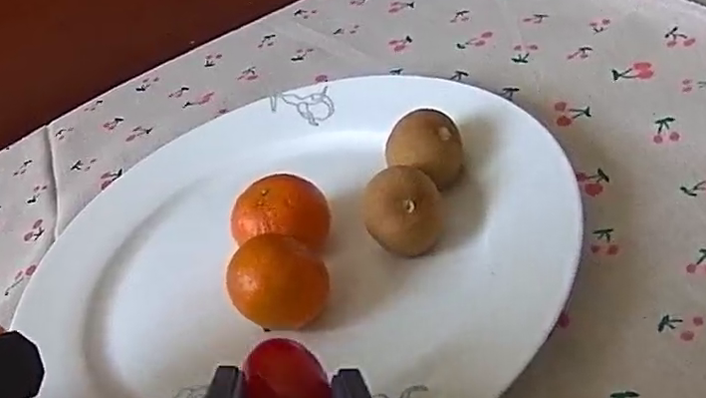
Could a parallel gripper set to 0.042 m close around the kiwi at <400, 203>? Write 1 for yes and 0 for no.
1
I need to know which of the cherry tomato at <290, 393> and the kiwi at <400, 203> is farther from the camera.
the kiwi
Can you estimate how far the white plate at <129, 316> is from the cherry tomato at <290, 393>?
approx. 13.7 cm
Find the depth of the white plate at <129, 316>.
approx. 26.0 cm
